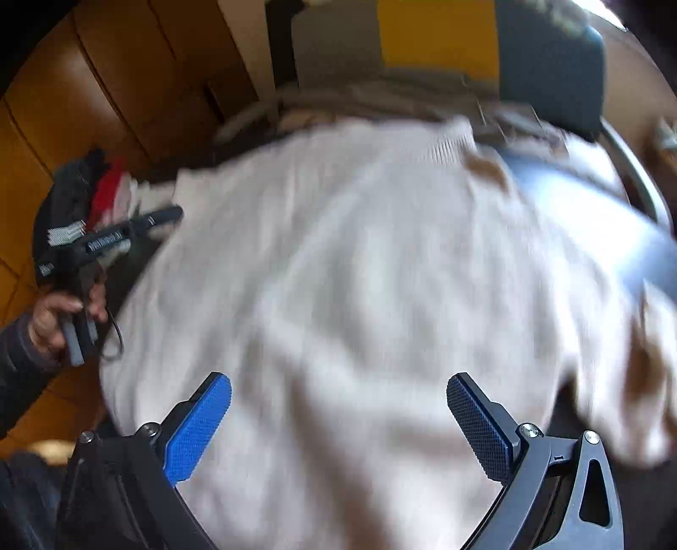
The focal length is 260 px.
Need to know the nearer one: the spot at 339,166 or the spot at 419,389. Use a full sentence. Of the spot at 339,166 and the spot at 419,389, the camera is closer to the spot at 419,389.
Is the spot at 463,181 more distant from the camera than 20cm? yes
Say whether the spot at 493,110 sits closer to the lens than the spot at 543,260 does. no
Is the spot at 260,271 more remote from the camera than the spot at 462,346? yes
